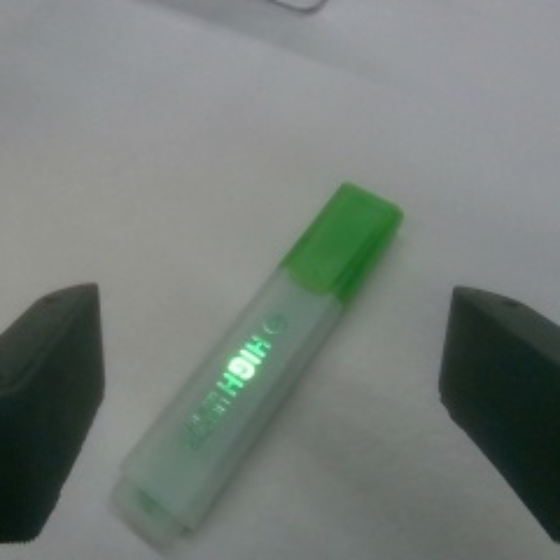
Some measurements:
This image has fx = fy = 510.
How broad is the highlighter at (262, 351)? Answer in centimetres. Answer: ~2.4 centimetres.
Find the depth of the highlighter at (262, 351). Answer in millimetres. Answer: ~142 millimetres.
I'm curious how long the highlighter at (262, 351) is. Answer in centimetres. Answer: ~12.2 centimetres.
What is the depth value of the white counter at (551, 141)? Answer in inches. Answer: ~7.3 inches.
